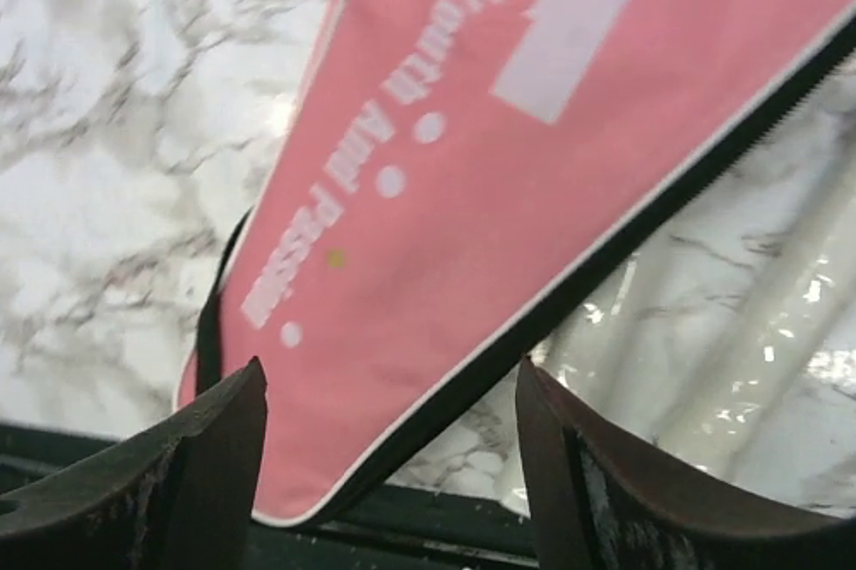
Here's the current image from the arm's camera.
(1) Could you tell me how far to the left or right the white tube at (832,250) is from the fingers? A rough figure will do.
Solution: The lateral shift required before the jaws line up with the white tube at (832,250) is 139 millimeters to the right.
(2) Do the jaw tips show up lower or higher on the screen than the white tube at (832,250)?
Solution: In the 2D image, the jaw tips appear lower than the white tube at (832,250).
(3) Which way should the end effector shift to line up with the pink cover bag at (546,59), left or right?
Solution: Relative to the gripper, the pink cover bag at (546,59) is on the right.
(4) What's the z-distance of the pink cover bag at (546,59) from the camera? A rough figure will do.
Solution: From the lens, the pink cover bag at (546,59) is about 222 millimeters away.
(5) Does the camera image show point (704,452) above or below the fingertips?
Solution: Point (704,452) appears below the fingertips in the camera image.
